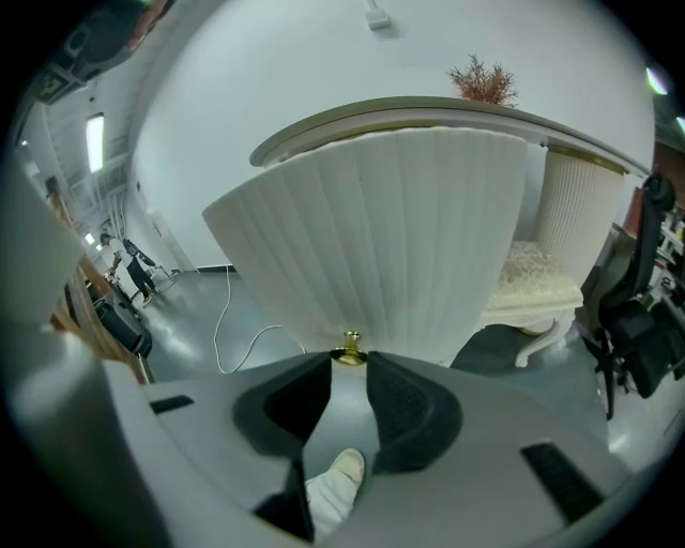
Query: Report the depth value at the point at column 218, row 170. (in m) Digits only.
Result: 0.890
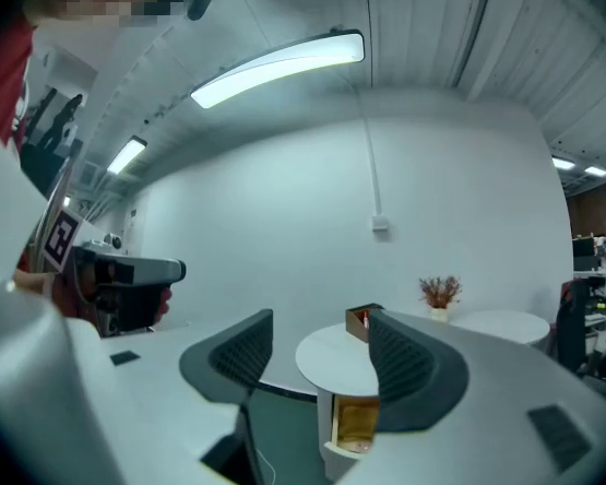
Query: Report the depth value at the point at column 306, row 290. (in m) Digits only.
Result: 1.107
